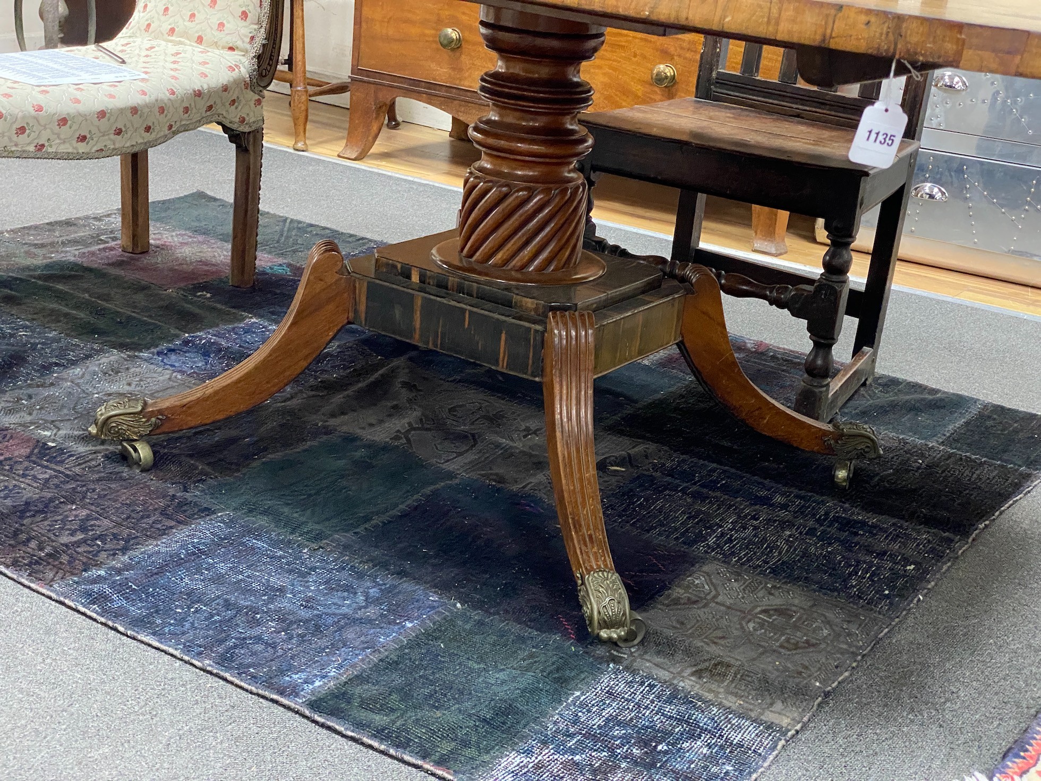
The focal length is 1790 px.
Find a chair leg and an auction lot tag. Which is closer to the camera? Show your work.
Chair leg: at (826, 317), depth ~ 281.5 cm
Auction lot tag: at (879, 134), depth ~ 196.6 cm
Depths: 196.6 < 281.5
Answer: auction lot tag
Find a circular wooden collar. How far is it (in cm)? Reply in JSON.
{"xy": [515, 276], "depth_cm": 250.7}
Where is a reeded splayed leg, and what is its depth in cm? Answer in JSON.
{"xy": [580, 474], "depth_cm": 236.5}
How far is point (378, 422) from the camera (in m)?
2.817
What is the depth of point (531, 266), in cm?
251.9
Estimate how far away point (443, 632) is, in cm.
225.3
